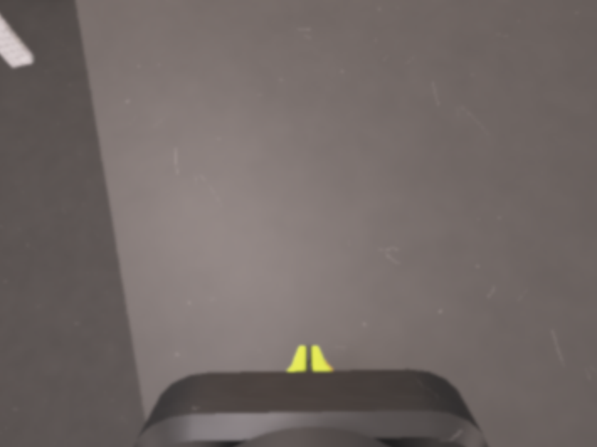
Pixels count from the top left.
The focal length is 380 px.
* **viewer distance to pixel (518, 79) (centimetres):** 58.1
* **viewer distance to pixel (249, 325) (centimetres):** 43.3
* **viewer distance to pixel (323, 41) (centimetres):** 62.7
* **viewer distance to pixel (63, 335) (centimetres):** 135.2
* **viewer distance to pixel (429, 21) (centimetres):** 63.8
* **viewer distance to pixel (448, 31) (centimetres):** 62.7
